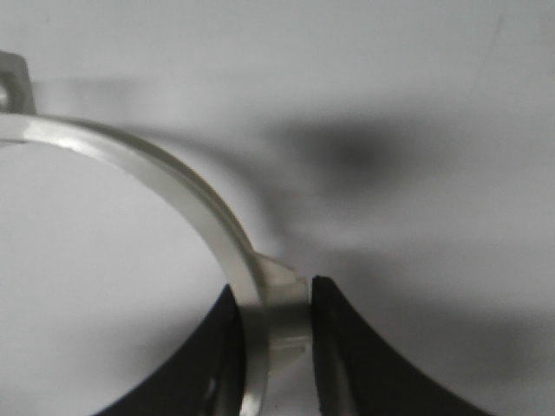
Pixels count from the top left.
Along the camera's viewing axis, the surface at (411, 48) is 0.149 m out.
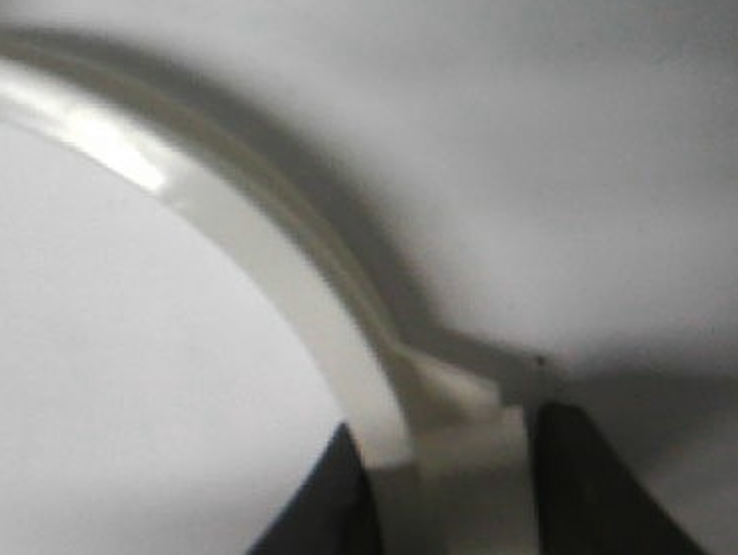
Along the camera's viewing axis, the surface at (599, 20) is 0.118 m out.
